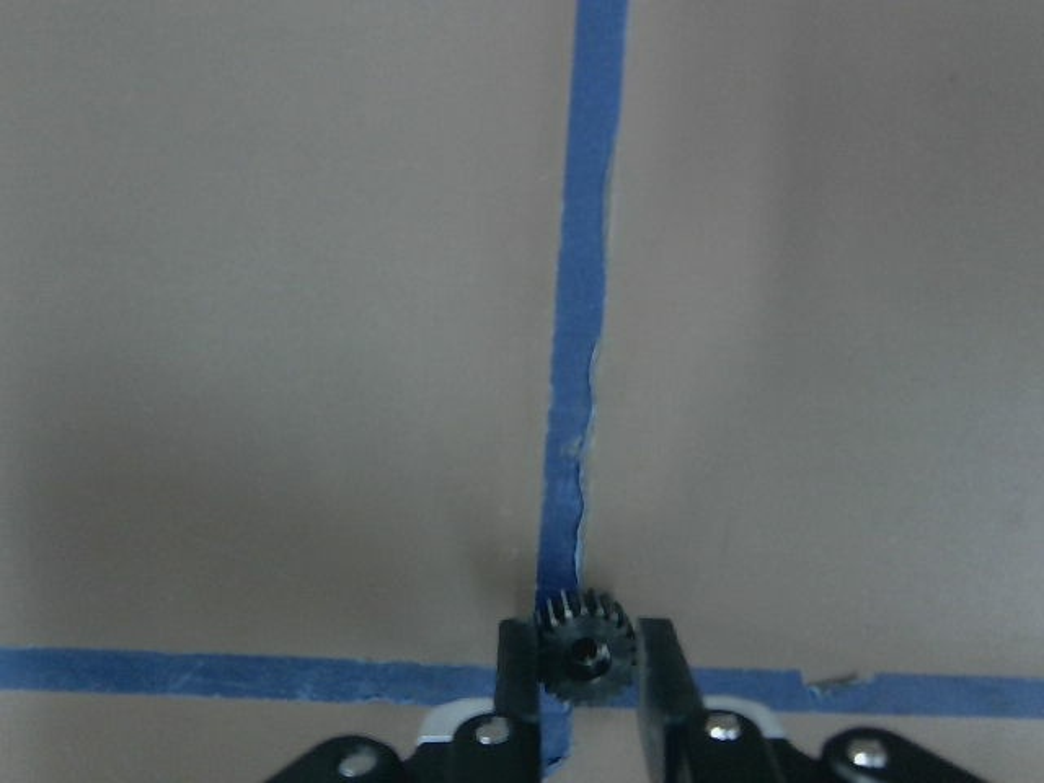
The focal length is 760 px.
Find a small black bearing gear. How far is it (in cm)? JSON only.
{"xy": [592, 643], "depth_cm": 15.2}
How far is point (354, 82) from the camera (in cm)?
14.6
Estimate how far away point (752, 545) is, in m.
0.163
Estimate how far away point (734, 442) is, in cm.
15.9
